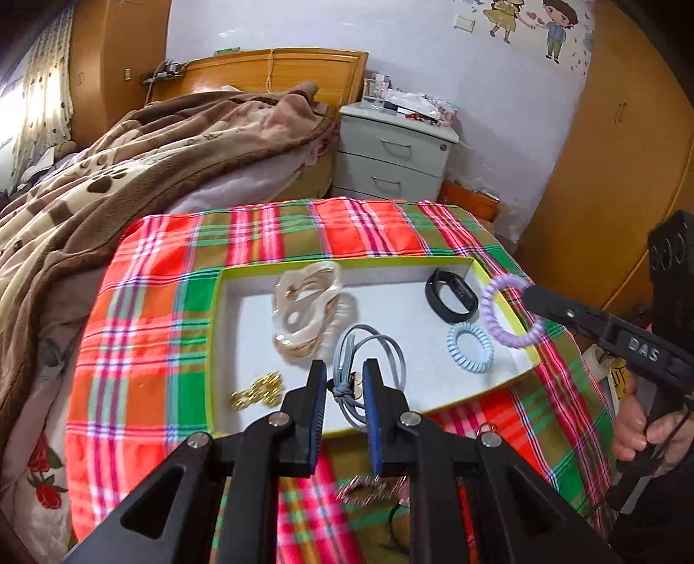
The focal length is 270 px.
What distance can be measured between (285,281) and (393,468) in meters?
0.17

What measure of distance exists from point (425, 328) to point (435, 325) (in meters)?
0.01

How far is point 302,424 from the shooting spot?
3.08 inches

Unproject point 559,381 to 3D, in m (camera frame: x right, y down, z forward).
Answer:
(0.251, 0.096, 0.223)

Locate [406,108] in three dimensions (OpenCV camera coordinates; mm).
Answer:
(237, -711, 795)

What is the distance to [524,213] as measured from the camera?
1152mm

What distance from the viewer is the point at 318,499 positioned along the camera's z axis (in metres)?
0.14

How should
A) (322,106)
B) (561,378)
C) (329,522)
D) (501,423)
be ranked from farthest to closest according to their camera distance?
(322,106) > (561,378) > (501,423) > (329,522)

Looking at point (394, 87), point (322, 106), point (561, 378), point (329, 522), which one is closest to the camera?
point (329, 522)

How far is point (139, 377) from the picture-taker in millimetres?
169

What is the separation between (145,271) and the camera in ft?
0.77

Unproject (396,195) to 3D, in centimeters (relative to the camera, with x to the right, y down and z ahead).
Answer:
(18.9, -37.0, 89.3)

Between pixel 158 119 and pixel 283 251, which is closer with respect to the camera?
pixel 283 251

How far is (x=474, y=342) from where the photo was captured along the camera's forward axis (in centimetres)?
24.3

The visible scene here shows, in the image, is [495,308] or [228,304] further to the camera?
[495,308]

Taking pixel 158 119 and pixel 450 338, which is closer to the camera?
pixel 450 338

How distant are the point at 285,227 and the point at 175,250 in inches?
5.45

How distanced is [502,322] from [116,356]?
38.4cm

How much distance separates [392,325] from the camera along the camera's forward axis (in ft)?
0.80

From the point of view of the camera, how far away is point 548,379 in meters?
0.22

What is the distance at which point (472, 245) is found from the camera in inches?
14.20

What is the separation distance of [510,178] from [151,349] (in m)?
1.50

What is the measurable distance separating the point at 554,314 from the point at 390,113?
901mm
